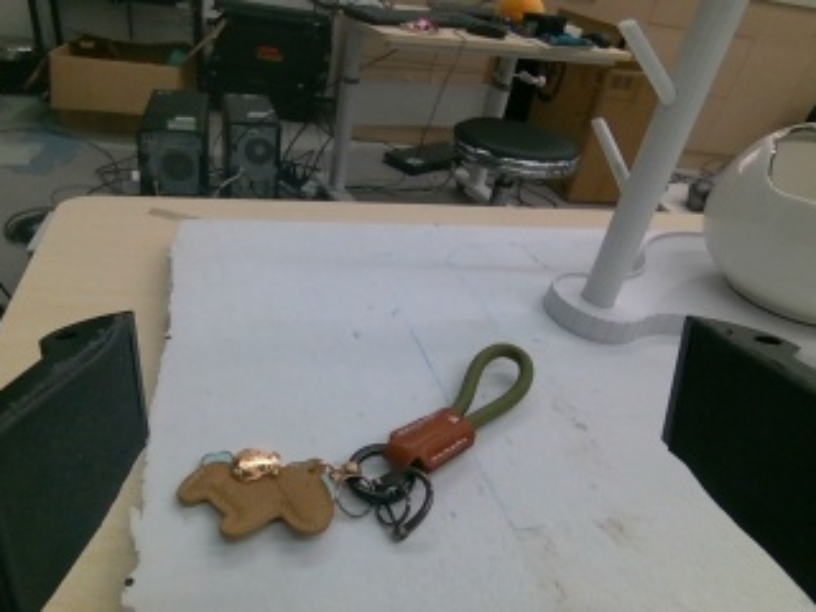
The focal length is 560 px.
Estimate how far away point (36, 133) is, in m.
2.27
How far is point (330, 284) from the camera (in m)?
0.34
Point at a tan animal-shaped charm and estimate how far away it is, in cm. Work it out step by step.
Pixel: (286, 495)
Endpoints: (179, 501), (330, 497)
Size in pixels = √((330 - 179)² + (501 - 497)²) = 151 px
Actual size ≈ 5.5 cm
Distance = focal length × actual size / size in pixels = 560 × 5.5 / 151 = 20.4 cm
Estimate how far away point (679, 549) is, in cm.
21.5
